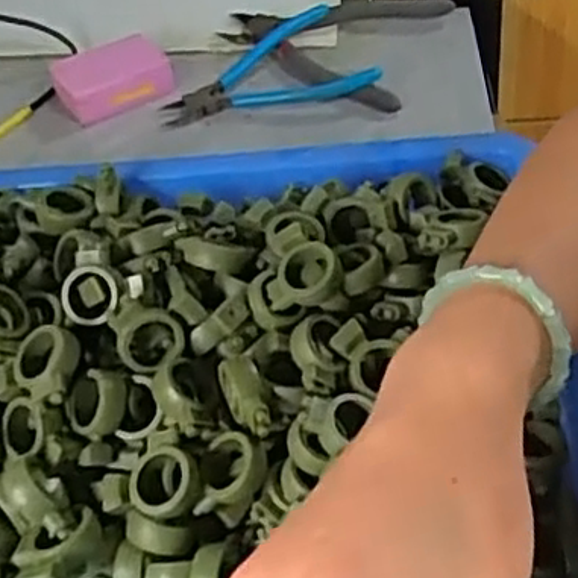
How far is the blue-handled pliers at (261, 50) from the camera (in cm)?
67.0
